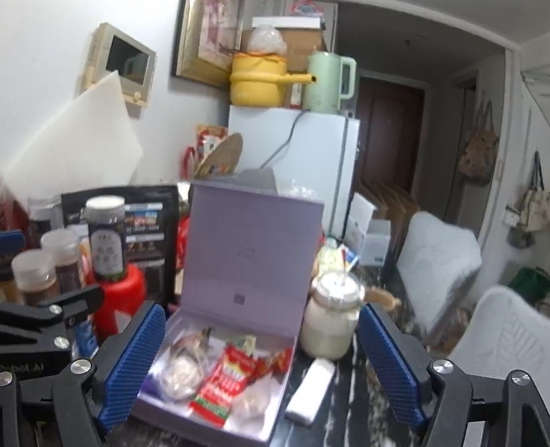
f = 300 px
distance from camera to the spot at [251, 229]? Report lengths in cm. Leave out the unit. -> 48.7
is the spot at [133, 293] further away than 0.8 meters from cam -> Nope
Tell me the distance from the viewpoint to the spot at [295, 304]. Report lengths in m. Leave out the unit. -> 0.483
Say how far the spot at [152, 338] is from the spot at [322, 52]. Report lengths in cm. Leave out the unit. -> 117.5
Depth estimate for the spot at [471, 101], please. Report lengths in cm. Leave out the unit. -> 241.1
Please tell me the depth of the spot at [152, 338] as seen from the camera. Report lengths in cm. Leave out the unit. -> 10.6
